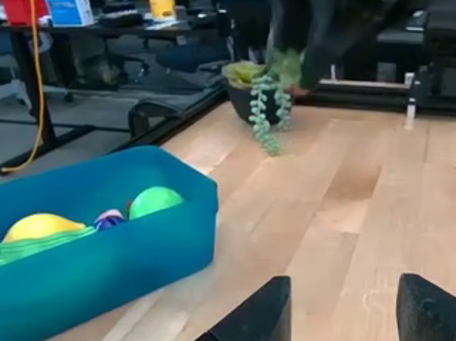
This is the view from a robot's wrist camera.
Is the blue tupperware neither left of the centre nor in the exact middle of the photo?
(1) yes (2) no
(2) no
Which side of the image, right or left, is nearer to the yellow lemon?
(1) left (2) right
(1) left
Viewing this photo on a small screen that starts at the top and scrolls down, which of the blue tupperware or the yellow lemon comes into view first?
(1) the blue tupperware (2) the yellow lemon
(2) the yellow lemon
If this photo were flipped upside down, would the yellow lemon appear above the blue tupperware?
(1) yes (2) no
(2) no
